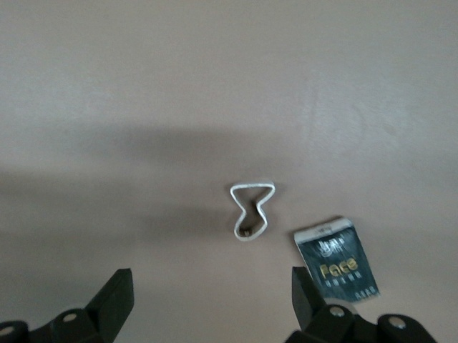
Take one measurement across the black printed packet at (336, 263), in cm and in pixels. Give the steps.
True size ~ 7.1 cm
Edges: (321, 224), (350, 301)
Size in pixels = sqrt((350 - 321)**2 + (301 - 224)**2) = 82 px
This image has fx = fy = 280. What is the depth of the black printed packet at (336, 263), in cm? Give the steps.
Depth = focal length * true size / size in pixels = 280 * 7.1 / 82 = 24.2 cm
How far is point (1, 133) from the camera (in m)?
0.282
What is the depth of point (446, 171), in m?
0.246
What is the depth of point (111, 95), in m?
0.266
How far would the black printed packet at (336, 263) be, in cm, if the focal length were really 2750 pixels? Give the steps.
Depth = focal length * true size / size in pixels = 2750 * 7.1 / 82 = 238.1 cm
